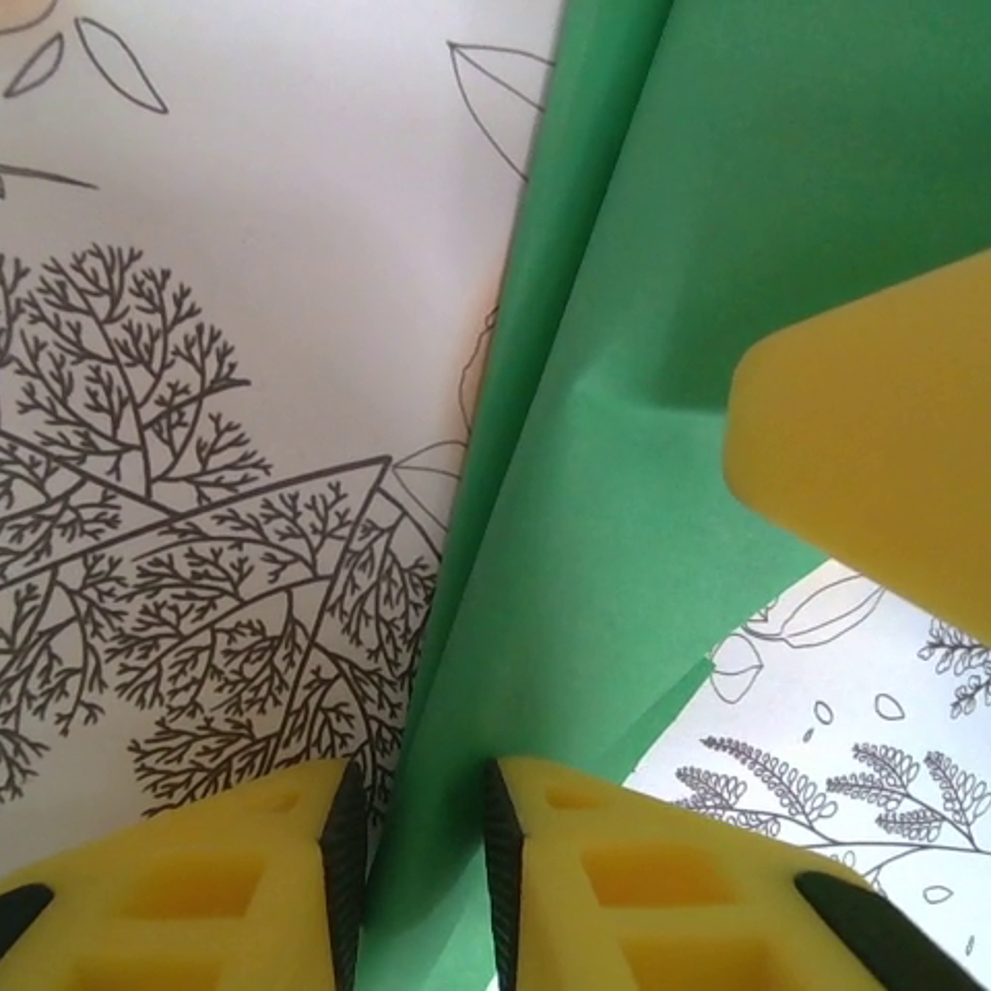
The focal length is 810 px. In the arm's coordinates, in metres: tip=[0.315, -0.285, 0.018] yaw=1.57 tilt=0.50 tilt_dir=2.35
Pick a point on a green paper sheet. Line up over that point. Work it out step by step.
Green paper sheet: at (820, 153)
Where the gripper would land: (418, 785)
Gap right in the picture ~ 0.053 m
Gap up in the picture ~ 0.076 m
Picture right, in the arm's axes = (cos(yaw), sin(yaw)) = (cos(1.57), sin(1.57)) = (0.001, 1.000)
Picture up, in the arm's axes = (-sin(yaw), cos(yaw)) = (-1.000, 0.001)
Move = gap right * picture right + gap up * picture up = 0.053 * (0.001, 1.000) + 0.076 * (-1.000, 0.001) = (-0.076, 0.053) m
Target = tip + move = (0.315, -0.285) + (-0.076, 0.053) = (0.239, -0.232) m
Distance to move = sqrt((-0.076)**2 + 0.053**2) = 0.093 m
Lined up before moving (within 0.02 m)? 0.093 >= 0.02, so no
